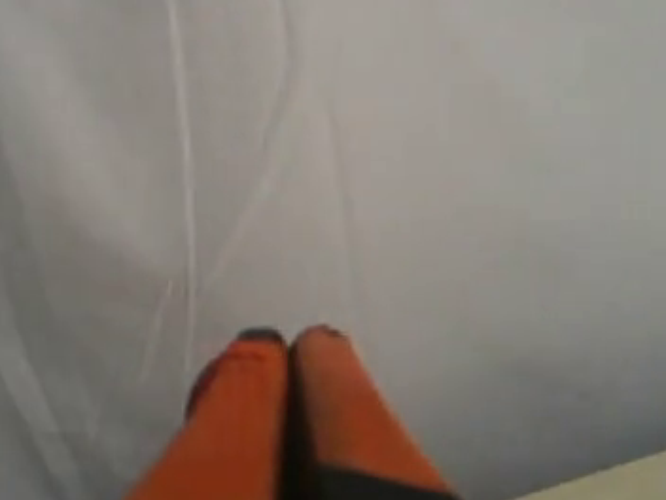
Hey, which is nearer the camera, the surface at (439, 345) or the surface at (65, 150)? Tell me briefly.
The surface at (65, 150), by the look of it.
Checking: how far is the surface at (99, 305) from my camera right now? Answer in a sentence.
Its depth is about 78.9 centimeters.
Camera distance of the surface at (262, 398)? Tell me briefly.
Estimated at 9.7 centimeters.
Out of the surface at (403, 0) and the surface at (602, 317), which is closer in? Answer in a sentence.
That's the surface at (403, 0).
